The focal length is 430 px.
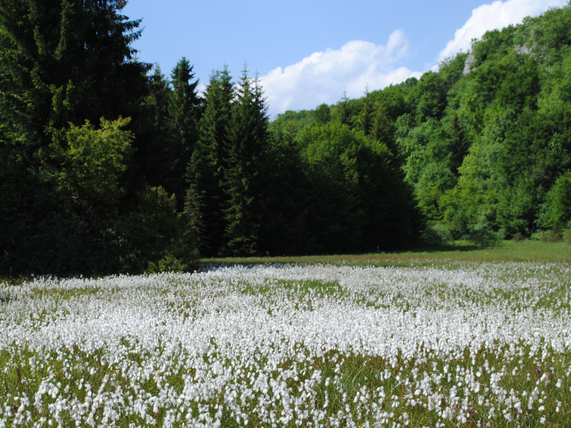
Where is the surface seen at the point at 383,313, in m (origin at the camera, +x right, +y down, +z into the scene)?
(1.91, 1.95, 8.42)

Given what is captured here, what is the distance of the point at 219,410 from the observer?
3.64 meters

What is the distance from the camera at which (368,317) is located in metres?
7.40

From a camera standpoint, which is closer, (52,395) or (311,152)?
(52,395)

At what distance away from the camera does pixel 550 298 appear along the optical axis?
37.3ft

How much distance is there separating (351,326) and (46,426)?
437 centimetres

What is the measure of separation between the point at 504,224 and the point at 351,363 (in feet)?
208

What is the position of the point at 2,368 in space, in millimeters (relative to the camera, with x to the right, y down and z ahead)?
(-3382, 1854, 4972)

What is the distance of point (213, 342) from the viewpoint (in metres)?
6.19

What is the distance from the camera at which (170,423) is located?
2.92m

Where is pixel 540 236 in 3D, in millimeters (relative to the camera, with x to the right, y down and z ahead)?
(32569, 2856, 55618)

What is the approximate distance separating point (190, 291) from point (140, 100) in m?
15.5

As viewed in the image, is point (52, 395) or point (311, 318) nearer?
point (52, 395)

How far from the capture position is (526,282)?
14.2 metres

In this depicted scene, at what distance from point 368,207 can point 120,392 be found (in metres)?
45.0

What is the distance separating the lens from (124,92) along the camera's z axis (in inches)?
796

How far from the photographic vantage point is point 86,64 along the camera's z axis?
58.6 feet

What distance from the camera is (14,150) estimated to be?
679 inches

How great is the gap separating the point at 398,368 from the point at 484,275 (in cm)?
1249

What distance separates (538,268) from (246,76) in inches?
1156

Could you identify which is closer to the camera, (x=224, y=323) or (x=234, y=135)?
(x=224, y=323)

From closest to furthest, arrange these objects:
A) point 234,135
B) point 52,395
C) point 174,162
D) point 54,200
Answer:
point 52,395
point 54,200
point 174,162
point 234,135

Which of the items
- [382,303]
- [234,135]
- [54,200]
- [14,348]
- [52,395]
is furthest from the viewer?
[234,135]
